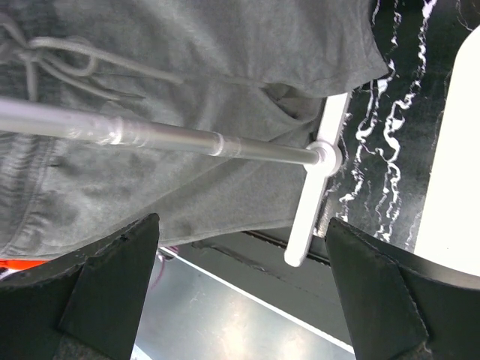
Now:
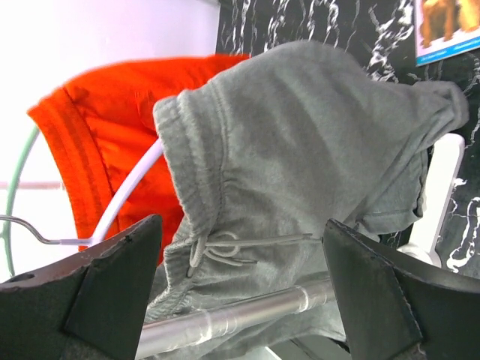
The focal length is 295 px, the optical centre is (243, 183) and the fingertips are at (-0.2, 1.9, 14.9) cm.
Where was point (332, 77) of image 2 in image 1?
out of view
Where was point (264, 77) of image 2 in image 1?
out of view
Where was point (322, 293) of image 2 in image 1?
[237, 142]
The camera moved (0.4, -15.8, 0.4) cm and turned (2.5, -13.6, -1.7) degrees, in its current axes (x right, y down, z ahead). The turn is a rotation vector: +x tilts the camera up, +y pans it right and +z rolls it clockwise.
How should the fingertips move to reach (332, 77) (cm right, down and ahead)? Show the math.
Same point in image 1: out of view, so can't triangulate
Depth by eye ~ 26.6 cm
Right of the camera ~ 8.2 cm
Down from the camera ~ -9.6 cm
From the fingertips = (right, down, depth) - fingertips = (8.2, -9.6, 26.6) - (-0.2, 1.9, 14.9) = (8.4, -11.5, 11.7) cm
Is that point where the fingertips would close? no
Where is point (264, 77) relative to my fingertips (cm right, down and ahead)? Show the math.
Same point in image 1: out of view, so can't triangulate
Depth by eye ~ 22.9 cm
Right of the camera = (x - centre x) * depth / focal length = (264 - 243) * 22.9 / 295 = 1.6 cm
Down from the camera = (y - centre y) * depth / focal length = (77 - 183) * 22.9 / 295 = -8.2 cm
From the fingertips = (right, down, depth) - fingertips = (1.6, -8.2, 22.9) - (-0.2, 1.9, 14.9) = (1.8, -10.1, 8.0) cm
Is that point where the fingertips would close? no
